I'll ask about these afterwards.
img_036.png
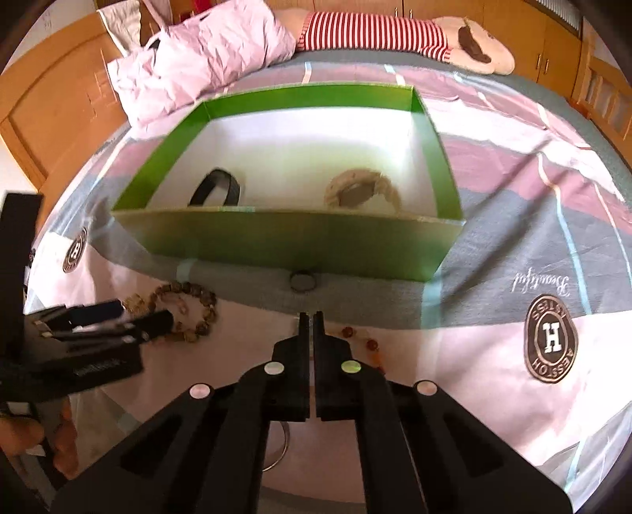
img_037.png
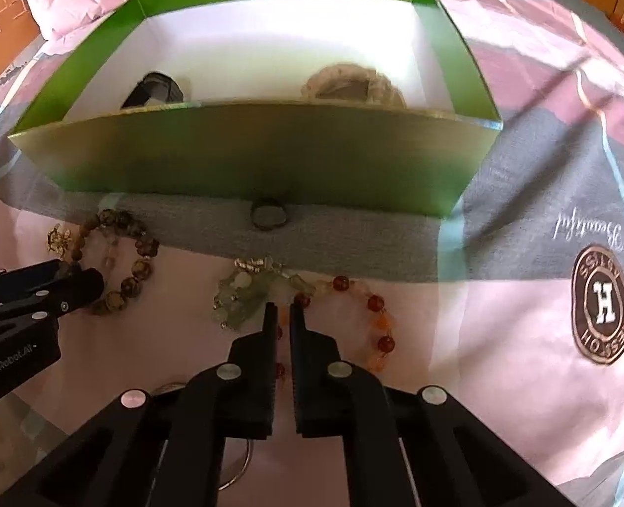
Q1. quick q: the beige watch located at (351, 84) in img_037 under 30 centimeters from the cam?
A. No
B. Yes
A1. B.

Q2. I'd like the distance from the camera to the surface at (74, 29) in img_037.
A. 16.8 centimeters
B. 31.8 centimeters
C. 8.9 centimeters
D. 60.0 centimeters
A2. B.

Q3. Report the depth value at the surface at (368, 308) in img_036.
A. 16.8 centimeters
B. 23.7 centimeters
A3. A.

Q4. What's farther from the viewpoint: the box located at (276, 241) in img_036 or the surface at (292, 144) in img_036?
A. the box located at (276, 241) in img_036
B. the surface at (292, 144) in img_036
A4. B.

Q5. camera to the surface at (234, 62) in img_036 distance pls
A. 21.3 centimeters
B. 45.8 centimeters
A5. B.

